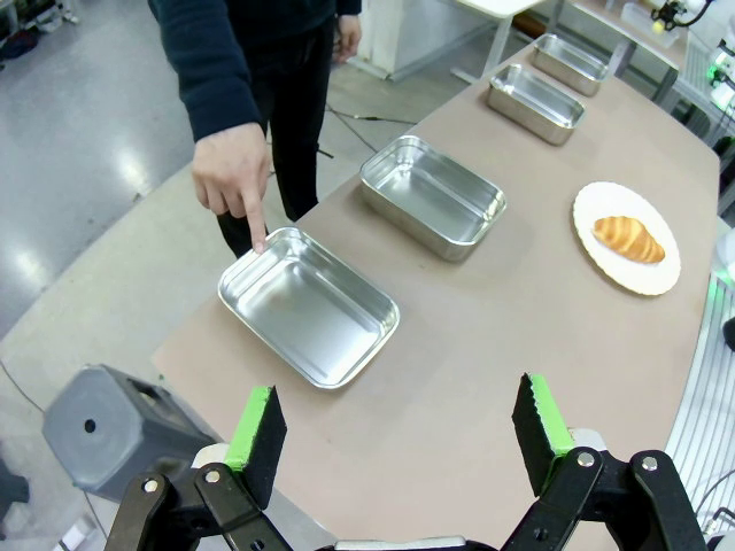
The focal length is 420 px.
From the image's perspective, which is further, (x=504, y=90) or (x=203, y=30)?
(x=504, y=90)

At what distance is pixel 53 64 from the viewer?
2.249 m

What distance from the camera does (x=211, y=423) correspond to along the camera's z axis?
425mm

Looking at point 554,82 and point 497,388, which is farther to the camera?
point 554,82

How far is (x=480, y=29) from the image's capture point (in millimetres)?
2507

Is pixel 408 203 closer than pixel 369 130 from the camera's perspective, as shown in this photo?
Yes

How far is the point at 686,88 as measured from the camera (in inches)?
45.69

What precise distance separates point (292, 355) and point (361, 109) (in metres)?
1.827

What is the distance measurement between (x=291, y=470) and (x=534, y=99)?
79.9 cm

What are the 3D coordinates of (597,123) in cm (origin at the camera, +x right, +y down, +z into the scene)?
(49.7, -34.3, 76.4)

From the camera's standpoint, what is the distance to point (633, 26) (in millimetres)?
1394

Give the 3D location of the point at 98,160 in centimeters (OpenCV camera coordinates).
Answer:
(-140.3, -63.3, 178.7)

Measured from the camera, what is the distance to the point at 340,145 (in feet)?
6.156

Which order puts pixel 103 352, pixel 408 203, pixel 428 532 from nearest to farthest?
pixel 428 532
pixel 408 203
pixel 103 352

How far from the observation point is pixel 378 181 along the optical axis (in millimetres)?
588

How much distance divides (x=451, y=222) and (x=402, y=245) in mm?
88

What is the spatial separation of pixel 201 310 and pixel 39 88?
3062 mm

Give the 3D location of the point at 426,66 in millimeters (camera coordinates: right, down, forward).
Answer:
(355, -1310, 2285)

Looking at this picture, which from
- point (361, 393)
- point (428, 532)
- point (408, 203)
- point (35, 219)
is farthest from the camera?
point (35, 219)

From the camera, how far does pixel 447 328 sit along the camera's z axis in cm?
50.6

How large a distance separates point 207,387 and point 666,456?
45.2 centimetres

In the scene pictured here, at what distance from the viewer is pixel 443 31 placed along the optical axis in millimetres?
2208

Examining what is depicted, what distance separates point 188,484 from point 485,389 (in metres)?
0.424
